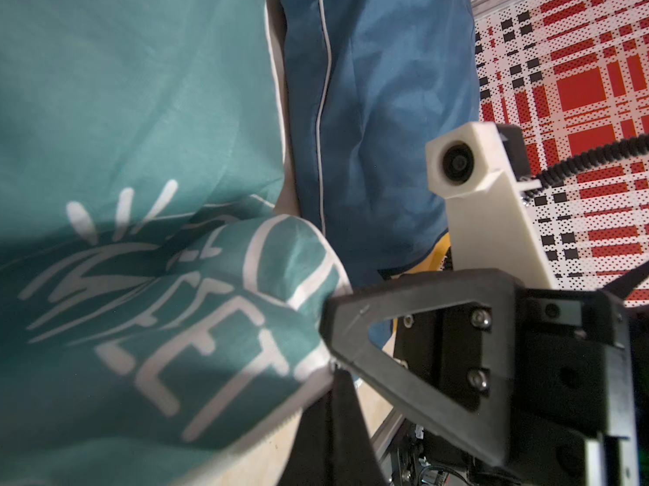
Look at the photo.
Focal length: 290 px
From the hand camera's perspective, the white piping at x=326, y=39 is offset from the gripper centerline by ten centimetres up.
